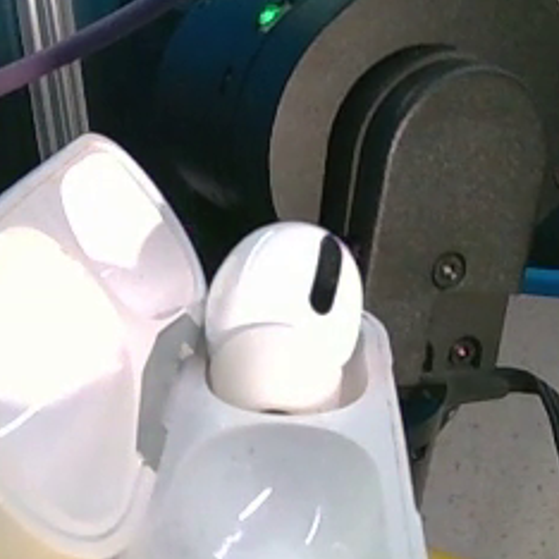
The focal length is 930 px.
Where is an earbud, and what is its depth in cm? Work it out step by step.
Position in the image: (285, 295)
Endpoints: (206, 317), (359, 317)
Size in pixels = 359 - 206 = 153 px
Physical size ~ 1.4 cm
Distance from the camera = focal length * physical size / size in pixels = 930 * 1.4 / 153 = 8.5 cm
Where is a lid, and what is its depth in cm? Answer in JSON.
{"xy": [3, 378], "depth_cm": 5.8}
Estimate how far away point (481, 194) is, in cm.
14.9
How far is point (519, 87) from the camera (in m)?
0.15
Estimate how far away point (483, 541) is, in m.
0.45
